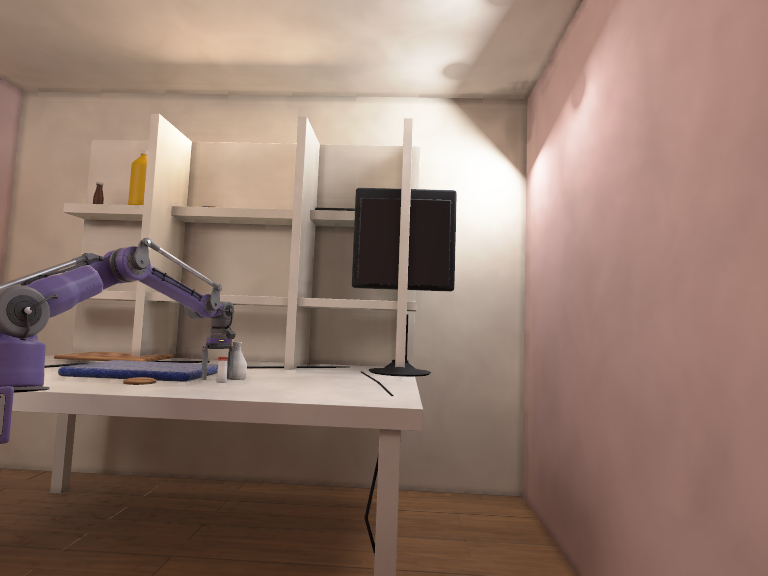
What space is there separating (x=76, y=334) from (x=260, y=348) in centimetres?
104.6

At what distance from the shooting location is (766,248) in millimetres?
883

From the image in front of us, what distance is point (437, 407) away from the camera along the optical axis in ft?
8.499

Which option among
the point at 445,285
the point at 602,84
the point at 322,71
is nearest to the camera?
the point at 602,84

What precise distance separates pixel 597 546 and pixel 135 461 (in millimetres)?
2471

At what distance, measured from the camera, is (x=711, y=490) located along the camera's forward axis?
1014 mm

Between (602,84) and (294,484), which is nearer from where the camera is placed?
(602,84)

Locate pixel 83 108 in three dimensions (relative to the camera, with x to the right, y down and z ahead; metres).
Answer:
(-1.912, -1.142, 2.831)

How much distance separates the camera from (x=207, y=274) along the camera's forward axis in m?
2.485

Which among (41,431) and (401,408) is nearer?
(401,408)

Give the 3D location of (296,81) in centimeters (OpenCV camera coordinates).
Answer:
(-51.4, -121.4, 261.6)

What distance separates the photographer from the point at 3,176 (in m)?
2.741

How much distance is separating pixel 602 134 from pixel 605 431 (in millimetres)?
1072

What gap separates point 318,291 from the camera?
8.045 feet

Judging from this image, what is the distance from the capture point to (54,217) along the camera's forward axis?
2.780m

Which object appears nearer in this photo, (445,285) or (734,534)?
(734,534)

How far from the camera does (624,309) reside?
1440 millimetres

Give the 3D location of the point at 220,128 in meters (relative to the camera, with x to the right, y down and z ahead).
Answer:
(-1.022, -0.997, 2.783)

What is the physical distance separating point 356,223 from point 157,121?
43.88 inches

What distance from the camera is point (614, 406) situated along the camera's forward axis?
4.869 feet

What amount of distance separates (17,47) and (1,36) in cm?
9.1

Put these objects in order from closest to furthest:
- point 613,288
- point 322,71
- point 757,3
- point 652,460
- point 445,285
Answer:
point 757,3
point 652,460
point 613,288
point 445,285
point 322,71

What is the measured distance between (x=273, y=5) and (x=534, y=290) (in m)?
1.888
